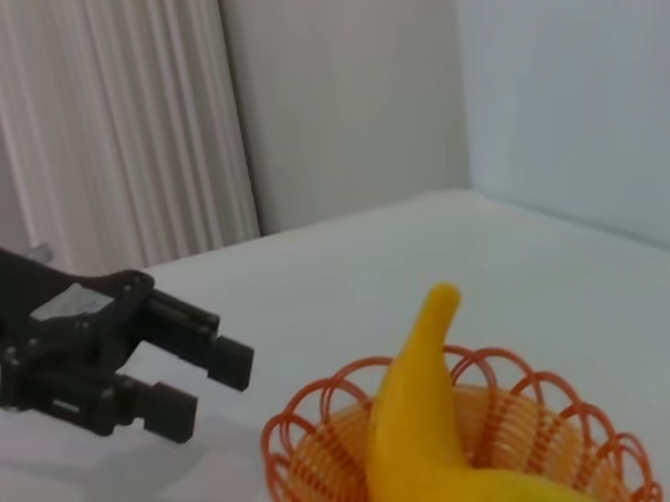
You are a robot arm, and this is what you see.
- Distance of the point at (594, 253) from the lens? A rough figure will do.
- 65 cm
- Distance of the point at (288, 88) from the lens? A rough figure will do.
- 121 cm
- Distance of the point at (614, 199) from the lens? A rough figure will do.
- 66 cm
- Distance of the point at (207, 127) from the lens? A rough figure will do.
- 136 cm
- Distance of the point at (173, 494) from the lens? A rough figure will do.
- 43 cm
